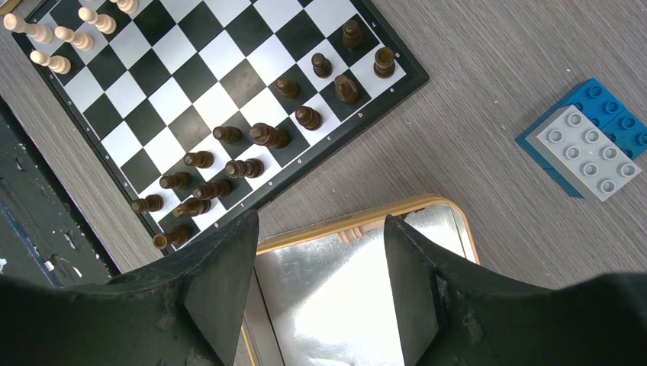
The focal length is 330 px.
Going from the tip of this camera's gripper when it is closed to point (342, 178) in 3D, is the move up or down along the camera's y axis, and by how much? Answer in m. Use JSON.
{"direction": "up", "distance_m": 0.021}

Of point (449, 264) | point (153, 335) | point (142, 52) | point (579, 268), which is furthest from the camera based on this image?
point (142, 52)

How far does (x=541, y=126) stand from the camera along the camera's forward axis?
0.792 ft

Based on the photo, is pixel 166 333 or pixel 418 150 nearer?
pixel 166 333

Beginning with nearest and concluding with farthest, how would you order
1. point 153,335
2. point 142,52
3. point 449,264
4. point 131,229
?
point 153,335 → point 449,264 → point 142,52 → point 131,229

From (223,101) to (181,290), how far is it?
0.242 meters

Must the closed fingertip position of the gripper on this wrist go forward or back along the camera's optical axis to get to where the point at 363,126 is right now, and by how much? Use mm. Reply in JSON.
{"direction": "forward", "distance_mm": 122}

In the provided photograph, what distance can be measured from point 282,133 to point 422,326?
20.8 cm

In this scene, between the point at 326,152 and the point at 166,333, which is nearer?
the point at 166,333

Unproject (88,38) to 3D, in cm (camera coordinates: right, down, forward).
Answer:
(-21.7, -13.3, 29.9)

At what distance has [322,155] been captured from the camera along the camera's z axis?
0.911ft

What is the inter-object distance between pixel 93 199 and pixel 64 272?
86 mm

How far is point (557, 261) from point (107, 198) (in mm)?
416

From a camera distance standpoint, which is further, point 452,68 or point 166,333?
point 452,68

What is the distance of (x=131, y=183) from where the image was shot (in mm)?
306

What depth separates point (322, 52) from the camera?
0.272m

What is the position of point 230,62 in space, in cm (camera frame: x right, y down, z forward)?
(-8.2, -10.5, 28.4)

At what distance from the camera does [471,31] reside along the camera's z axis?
0.268 m

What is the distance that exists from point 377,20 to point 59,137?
0.333 m

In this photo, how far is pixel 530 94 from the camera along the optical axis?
26.4cm

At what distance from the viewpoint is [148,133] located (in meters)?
0.301

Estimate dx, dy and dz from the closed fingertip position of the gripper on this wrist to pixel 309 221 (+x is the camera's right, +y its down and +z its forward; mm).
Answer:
(-11, 17, 149)

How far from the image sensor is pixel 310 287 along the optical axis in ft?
0.978

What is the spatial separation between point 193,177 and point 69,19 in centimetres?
19.3

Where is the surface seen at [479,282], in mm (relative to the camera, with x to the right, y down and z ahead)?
(34, 22, 73)

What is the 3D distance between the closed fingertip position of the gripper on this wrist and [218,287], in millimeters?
61

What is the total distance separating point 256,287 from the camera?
0.985ft
